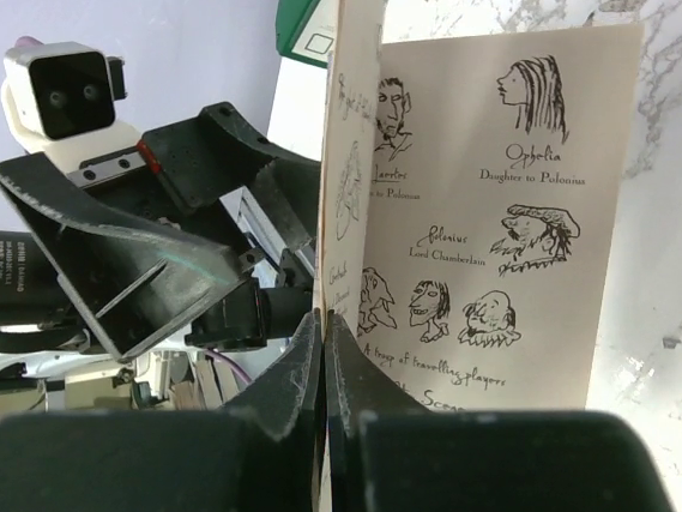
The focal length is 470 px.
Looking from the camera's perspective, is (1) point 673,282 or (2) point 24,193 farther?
(1) point 673,282

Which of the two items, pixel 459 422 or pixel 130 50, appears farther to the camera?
pixel 130 50

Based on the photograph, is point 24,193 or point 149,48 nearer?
point 24,193

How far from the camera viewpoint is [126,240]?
0.188m

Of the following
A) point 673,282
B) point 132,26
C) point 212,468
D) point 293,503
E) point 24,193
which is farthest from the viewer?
point 132,26

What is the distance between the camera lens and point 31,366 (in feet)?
1.507

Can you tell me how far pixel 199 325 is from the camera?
498mm

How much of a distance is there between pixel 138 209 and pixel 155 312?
74 mm

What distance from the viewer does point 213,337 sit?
1.611ft

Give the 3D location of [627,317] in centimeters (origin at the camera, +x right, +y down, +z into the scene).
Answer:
(16.0, 3.4, 26.3)

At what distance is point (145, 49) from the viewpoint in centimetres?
63.5

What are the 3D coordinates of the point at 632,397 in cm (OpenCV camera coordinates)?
(16.2, 7.9, 26.2)

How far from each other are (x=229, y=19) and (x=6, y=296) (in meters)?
0.546

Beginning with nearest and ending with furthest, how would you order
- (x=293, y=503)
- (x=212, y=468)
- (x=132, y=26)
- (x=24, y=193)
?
1. (x=212, y=468)
2. (x=293, y=503)
3. (x=24, y=193)
4. (x=132, y=26)

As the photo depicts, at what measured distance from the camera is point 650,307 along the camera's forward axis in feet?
0.830

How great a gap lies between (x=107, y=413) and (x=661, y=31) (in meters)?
0.308

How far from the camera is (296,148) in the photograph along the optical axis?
0.628m

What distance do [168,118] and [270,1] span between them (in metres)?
0.226

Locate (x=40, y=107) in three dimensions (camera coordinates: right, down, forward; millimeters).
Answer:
(-148, -73, 225)

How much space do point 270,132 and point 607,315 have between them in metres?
0.552

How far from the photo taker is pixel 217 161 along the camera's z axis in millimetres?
269

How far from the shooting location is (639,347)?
258mm

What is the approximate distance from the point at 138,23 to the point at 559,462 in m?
0.726
